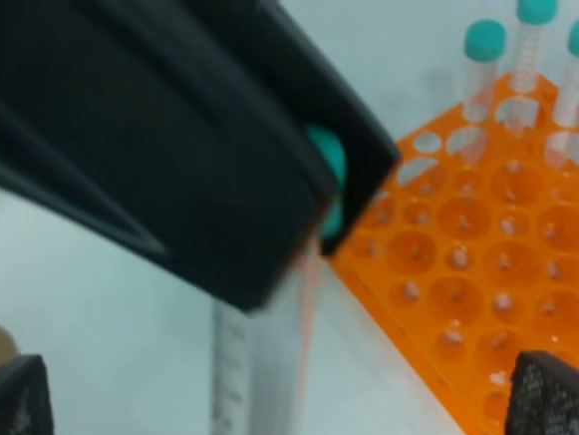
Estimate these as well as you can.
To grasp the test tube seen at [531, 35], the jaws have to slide right.
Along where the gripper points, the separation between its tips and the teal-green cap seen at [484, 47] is 0.24 meters.
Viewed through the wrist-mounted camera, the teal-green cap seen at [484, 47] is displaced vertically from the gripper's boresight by 0.04 meters up.
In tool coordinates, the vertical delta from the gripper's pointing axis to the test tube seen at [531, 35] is 0.05 meters up.
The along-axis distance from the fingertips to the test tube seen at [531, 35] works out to 0.26 meters.
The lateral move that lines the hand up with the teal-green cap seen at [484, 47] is 0.12 meters to the right.
